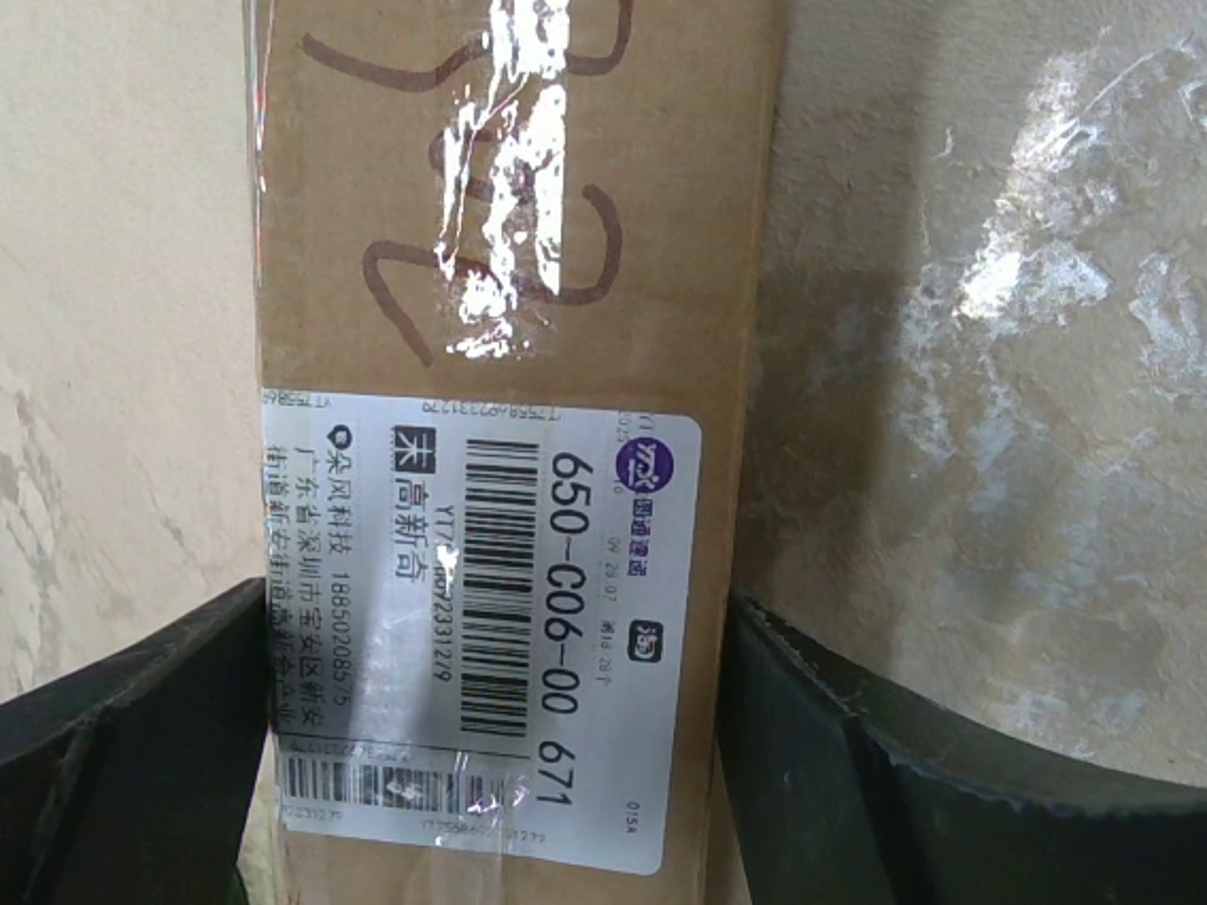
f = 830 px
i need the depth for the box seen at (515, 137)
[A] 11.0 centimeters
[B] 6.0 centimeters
[A]
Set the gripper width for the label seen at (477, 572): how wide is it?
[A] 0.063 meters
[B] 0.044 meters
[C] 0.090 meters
[A]
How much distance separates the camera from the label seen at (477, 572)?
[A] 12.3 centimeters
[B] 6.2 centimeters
[A]
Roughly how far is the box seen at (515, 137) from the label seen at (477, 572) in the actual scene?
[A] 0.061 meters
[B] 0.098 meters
[A]
